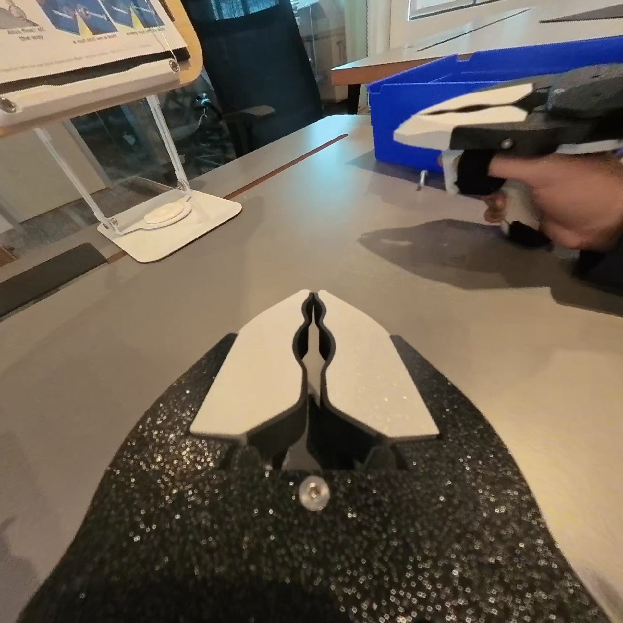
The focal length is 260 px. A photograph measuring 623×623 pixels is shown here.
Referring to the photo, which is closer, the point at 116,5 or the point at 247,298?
the point at 247,298

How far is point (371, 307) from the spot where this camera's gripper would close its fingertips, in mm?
95

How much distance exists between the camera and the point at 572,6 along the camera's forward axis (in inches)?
29.39

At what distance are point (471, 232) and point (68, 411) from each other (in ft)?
1.29

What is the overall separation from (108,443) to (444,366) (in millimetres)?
235

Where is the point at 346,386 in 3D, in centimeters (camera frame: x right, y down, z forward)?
(1.0, 2.2, 7.6)

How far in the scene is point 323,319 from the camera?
4.12 inches

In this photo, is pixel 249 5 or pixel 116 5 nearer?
pixel 116 5

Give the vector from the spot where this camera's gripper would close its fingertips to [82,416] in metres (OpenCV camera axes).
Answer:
(-0.172, 0.088, 0.052)

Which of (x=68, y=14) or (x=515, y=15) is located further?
(x=515, y=15)

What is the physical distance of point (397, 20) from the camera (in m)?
3.08

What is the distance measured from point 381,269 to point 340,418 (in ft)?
0.69

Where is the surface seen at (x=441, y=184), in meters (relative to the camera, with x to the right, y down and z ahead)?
(0.178, -0.174, 0.357)

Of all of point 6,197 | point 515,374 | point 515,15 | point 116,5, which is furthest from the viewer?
point 6,197

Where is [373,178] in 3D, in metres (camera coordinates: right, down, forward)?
(0.097, -0.206, 0.405)

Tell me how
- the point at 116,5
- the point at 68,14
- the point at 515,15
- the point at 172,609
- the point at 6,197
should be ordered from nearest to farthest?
the point at 172,609 < the point at 68,14 < the point at 116,5 < the point at 515,15 < the point at 6,197

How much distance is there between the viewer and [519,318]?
0.19 metres

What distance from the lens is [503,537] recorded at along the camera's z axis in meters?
0.04

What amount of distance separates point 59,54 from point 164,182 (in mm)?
3055

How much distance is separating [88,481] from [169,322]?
0.13m

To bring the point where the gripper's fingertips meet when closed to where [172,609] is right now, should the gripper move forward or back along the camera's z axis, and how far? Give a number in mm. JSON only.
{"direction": "back", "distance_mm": 107}

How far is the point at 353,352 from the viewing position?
8.8 centimetres

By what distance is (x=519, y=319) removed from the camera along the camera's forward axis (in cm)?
19.2

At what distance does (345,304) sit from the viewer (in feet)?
0.37

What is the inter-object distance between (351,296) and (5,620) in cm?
26.8

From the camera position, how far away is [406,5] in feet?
9.72

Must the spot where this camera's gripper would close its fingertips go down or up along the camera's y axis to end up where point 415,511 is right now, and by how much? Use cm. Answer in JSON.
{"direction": "down", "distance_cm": 4.5}
